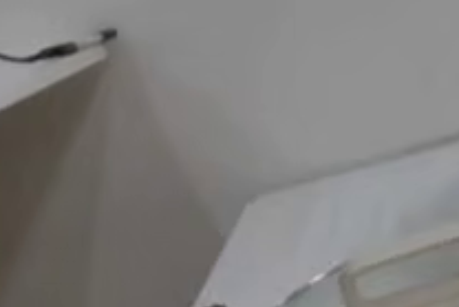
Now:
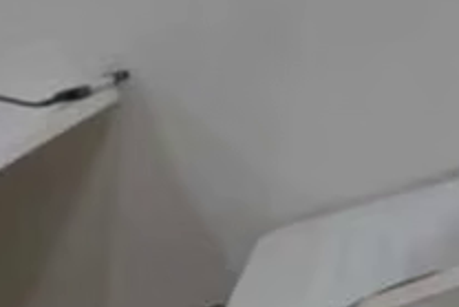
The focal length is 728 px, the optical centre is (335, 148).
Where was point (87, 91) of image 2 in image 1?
[73, 48]
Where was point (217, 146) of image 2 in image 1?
[206, 108]
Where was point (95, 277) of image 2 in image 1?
[81, 241]
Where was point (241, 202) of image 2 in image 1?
[230, 165]
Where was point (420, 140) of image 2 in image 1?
[413, 104]
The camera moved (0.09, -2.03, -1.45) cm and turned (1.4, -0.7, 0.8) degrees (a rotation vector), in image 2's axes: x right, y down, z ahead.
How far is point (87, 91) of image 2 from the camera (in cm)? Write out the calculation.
In image 1: (73, 48)
Lens distortion: small
Without the rotation = (73, 48) rotated by (-1.4, 0.7, -0.8) degrees = (83, 70)
Disparity in y = 70 - 91 = -21 px
Pixels from centre = 70 - 148 = -78 px
Depth = (focal length * move down - pixels from centre * move ahead) / disparity = (728 * (-2.03) - (-78) * (-1.45)) / (-21) = (-1477.84 - 113.1) / (-21) = -1590.94 / (-21) = 75.8 cm
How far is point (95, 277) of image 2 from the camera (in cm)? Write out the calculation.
In image 1: (81, 241)
Lens distortion: small
Without the rotation = (81, 241) rotated by (-1.4, 0.7, -0.8) degrees = (92, 262)
Disparity in y = 262 - 277 = -15 px
Pixels from centre = 262 - 148 = 114 px
Depth = (focal length * move down - pixels from centre * move ahead) / disparity = (728 * (-2.03) - 114 * (-1.45)) / (-15) = (-1477.84 - (-165.3)) / (-15) = -1312.54 / (-15) = 87.5 cm
